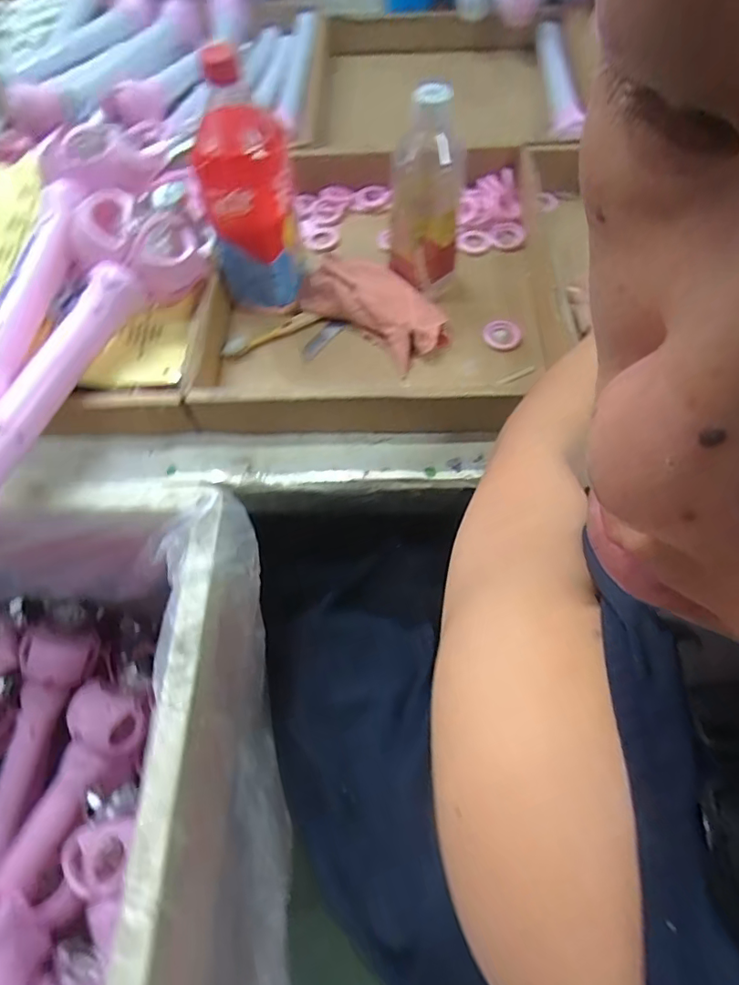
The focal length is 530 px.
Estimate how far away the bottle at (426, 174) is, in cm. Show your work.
Edge pixels: (431, 81), (424, 292)
Actual size ≈ 19.9 cm
Apparent size = √((431 - 424)² + (292 - 81)²) = 211 px
Distance = focal length · actual size / apparent size = 530 · 19.9 / 211 = 50.0 cm
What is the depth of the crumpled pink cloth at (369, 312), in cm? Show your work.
Edge pixels: (312, 266), (439, 347)
Actual size ≈ 15.9 cm
Apparent size = √((439 - 312)² + (347 - 266)²) = 151 px
Distance = focal length · actual size / apparent size = 530 · 15.9 / 151 = 55.8 cm
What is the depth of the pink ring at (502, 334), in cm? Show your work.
Edge pixels: (482, 336), (522, 336)
Actual size ≈ 4.1 cm
Apparent size = 522 - 482 = 40 px
Distance = focal length · actual size / apparent size = 530 · 4.1 / 40 = 54.3 cm
